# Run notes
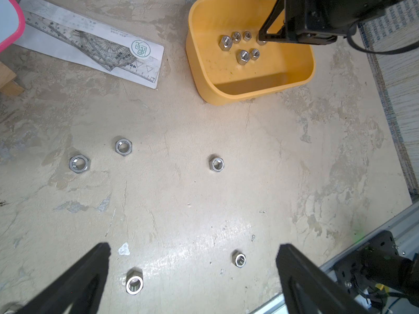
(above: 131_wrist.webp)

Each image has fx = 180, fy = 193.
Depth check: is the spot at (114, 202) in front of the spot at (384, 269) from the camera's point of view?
yes
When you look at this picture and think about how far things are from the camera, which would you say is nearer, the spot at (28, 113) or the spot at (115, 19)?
the spot at (28, 113)
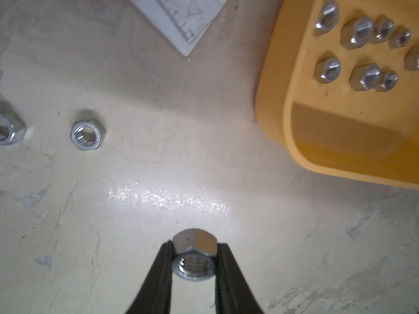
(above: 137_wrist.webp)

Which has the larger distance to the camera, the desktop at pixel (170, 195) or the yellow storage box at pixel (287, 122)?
the desktop
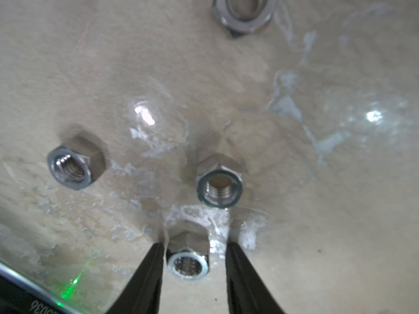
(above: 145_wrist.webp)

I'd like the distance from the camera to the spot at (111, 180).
7.5 centimetres
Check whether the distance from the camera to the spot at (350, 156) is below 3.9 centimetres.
no
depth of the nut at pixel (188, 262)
8.7 centimetres
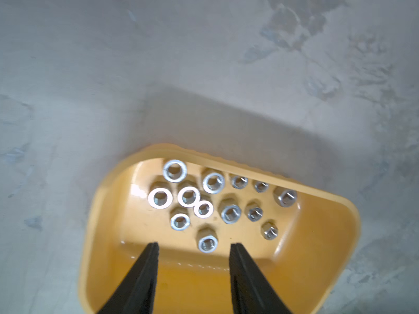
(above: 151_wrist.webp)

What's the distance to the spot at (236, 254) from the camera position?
9.3 centimetres
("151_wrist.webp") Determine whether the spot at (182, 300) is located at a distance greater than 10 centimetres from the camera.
yes
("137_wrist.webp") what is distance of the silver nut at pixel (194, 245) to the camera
8.2 centimetres
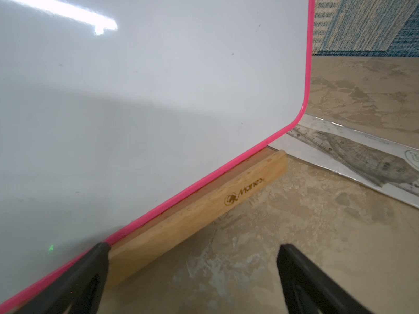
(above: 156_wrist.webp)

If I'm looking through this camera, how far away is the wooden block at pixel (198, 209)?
11.4 centimetres
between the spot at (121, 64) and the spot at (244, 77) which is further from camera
the spot at (244, 77)
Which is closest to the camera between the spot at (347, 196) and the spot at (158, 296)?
the spot at (158, 296)
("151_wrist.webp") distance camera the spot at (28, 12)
12.1 centimetres
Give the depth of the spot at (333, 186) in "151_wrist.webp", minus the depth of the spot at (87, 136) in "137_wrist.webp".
9.6 centimetres
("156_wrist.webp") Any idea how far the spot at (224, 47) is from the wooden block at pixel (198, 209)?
9.4 centimetres
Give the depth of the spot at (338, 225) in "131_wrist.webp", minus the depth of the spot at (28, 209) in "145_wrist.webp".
33.5 centimetres
